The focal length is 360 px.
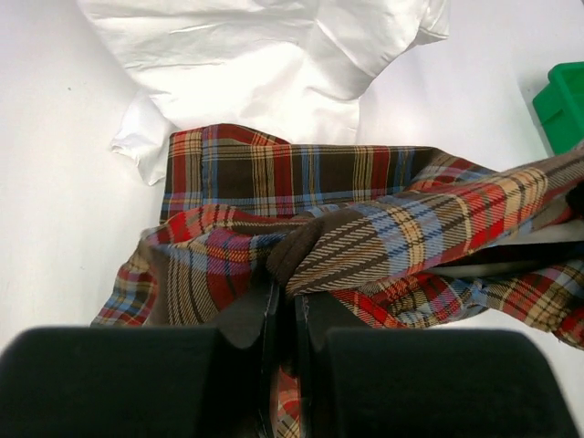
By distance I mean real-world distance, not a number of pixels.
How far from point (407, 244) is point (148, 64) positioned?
1.182 ft

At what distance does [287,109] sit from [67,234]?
0.300m

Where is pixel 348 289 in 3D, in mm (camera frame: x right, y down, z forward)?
(16, 20, 105)

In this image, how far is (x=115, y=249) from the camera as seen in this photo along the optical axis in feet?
1.372

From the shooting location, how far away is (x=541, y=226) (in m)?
0.154

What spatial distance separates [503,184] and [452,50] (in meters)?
0.535

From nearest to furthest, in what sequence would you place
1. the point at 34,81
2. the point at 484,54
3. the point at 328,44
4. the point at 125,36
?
the point at 125,36 < the point at 328,44 < the point at 34,81 < the point at 484,54

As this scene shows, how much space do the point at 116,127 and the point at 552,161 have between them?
0.479m

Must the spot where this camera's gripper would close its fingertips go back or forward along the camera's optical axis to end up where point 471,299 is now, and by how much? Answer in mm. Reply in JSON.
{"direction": "forward", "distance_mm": 36}

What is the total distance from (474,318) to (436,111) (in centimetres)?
29.6

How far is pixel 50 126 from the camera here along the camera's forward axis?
0.458m

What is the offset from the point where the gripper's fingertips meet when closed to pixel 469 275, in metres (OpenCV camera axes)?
(0.095, 0.009, 0.037)

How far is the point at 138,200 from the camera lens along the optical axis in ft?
1.437

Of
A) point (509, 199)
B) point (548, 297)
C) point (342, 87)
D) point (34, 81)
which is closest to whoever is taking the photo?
point (509, 199)

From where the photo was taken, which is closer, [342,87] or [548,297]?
[548,297]

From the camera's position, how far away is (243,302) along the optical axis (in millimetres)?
96

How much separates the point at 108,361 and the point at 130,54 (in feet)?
1.294

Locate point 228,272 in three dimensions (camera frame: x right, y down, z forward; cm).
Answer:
(-2.3, 1.8, 12.8)

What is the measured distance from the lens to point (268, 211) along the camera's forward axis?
1.305ft

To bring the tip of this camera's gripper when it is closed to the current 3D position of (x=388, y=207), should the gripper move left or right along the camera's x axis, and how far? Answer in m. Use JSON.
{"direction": "right", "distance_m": 0.033}

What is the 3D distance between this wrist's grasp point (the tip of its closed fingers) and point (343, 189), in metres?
0.259

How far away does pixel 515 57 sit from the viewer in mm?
572

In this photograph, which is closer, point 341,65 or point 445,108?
point 341,65

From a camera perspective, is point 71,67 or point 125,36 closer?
point 125,36

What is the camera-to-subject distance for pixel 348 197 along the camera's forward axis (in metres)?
0.398

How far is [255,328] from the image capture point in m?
0.077

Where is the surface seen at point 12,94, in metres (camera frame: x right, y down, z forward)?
(-0.373, -0.170, 0.467)
